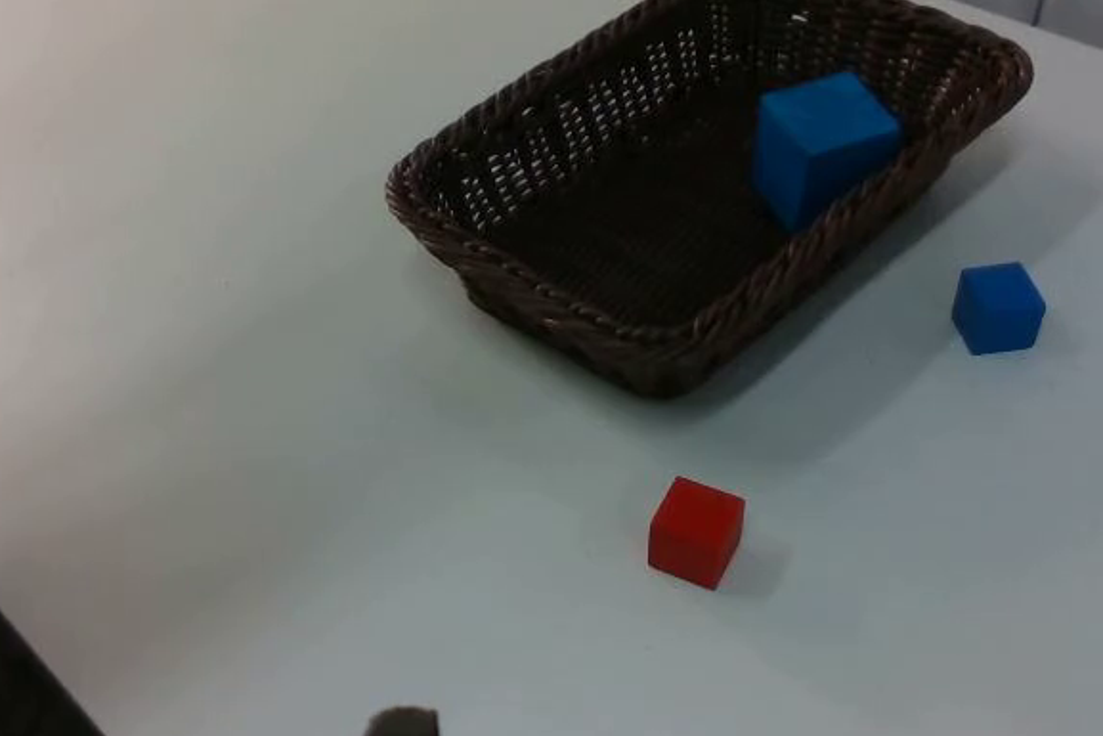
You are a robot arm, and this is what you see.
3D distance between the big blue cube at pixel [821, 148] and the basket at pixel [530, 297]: 16.3 centimetres.
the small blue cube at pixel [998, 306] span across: 4.0 centimetres.
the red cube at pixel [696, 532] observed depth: 45.1 centimetres.
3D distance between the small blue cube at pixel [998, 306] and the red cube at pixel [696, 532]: 18.8 centimetres.
